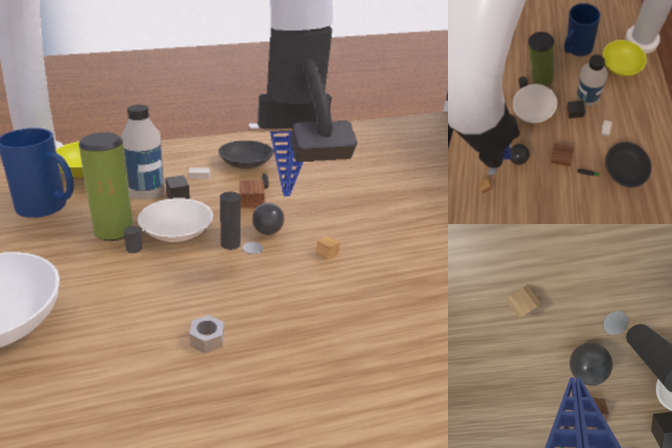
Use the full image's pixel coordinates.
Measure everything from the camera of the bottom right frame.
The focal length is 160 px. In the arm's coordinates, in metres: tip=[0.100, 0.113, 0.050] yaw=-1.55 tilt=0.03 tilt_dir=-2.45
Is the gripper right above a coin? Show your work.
Coin: pixel (615, 322)
Going straight down, the gripper lands at: (570, 343)
Error right in the image ≈ 0.046 m
Error up in the image ≈ 0.025 m
Image right, in the arm's axes = (cos(yaw), sin(yaw)) = (cos(-1.55), sin(-1.55)) = (0.021, -1.000)
Image up, in the arm's axes = (-sin(yaw), cos(yaw)) = (1.000, 0.021)
Move = error right × image right + error up × image up = 0.046 × (0.021, -1.000) + 0.025 × (1.000, 0.021) = (0.026, -0.045) m
Goal = tip + move = (0.100, 0.113) + (0.026, -0.045) = (0.126, 0.068) m
Distance to move = √(0.026² + (-0.045)²) = 0.052 m
Lined up (within 0.02 m)? 0.052 ≥ 0.02, so no
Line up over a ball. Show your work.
Ball: pixel (591, 363)
Going straight down, the gripper lands at: (570, 343)
Error right in the image ≈ 0.017 m
Error up in the image ≈ 0.000 m
Image right, in the arm's axes = (cos(yaw), sin(yaw)) = (cos(-1.55), sin(-1.55)) = (0.021, -1.000)
Image up, in the arm's axes = (-sin(yaw), cos(yaw)) = (1.000, 0.021)
Move = error right × image right + error up × image up = 0.017 × (0.021, -1.000) + 0.000 × (1.000, 0.021) = (0.000, -0.017) m
Goal = tip + move = (0.100, 0.113) + (0.000, -0.017) = (0.100, 0.096) m
Distance to move = √(0.000² + (-0.017)²) = 0.017 m
Lined up to begin with (within 0.02 m)? 0.017 < 0.02, so yes
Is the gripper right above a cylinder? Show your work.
Cylinder: pixel (653, 352)
Going straight down, the gripper lands at: (570, 343)
Error right in the image ≈ 0.062 m
Error up in the image ≈ 0.017 m (as if seen from straight overhead; perspective puts the point's pixel below the landing spot)
Image right, in the arm's axes = (cos(yaw), sin(yaw)) = (cos(-1.55), sin(-1.55)) = (0.021, -1.000)
Image up, in the arm's axes = (-sin(yaw), cos(yaw)) = (1.000, 0.021)
Move = error right × image right + error up × image up = 0.062 × (0.021, -1.000) + 0.017 × (1.000, 0.021) = (0.018, -0.062) m
Goal = tip + move = (0.100, 0.113) + (0.018, -0.062) = (0.118, 0.051) m
Distance to move = √(0.018² + (-0.062)²) = 0.065 m
Lined up (within 0.02 m)? 0.065 ≥ 0.02, so no
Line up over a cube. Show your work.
Cube: pixel (523, 301)
Going straight down, the gripper lands at: (570, 343)
Error right in the image ≈ -0.043 m
Error up in the image ≈ 0.050 m
Image right, in the arm's axes = (cos(yaw), sin(yaw)) = (cos(-1.55), sin(-1.55)) = (0.021, -1.000)
Image up, in the arm's axes = (-sin(yaw), cos(yaw)) = (1.000, 0.021)
Move = error right × image right + error up × image up = -0.043 × (0.021, -1.000) + 0.050 × (1.000, 0.021) = (0.049, 0.044) m
Goal = tip + move = (0.100, 0.113) + (0.049, 0.044) = (0.149, 0.157) m
Distance to move = √(0.049² + 0.044²) = 0.066 m
Lined up to begin with (within 0.02 m)? 0.066 ≥ 0.02, so no
